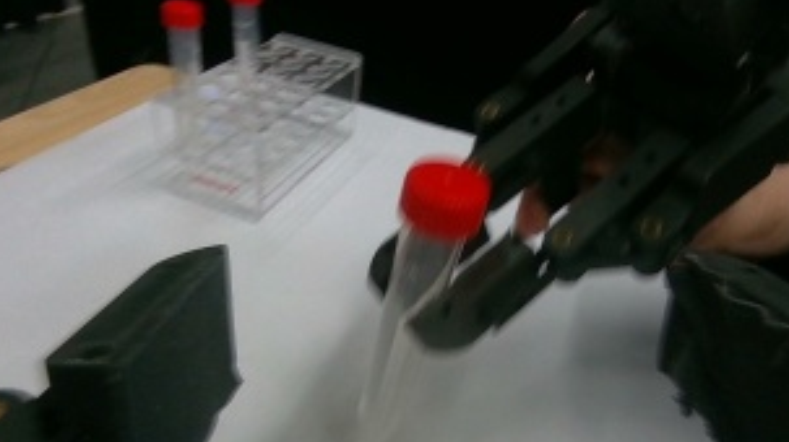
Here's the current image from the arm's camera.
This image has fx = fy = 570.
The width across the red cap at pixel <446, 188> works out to 20mm.
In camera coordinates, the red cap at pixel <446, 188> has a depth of 134mm.
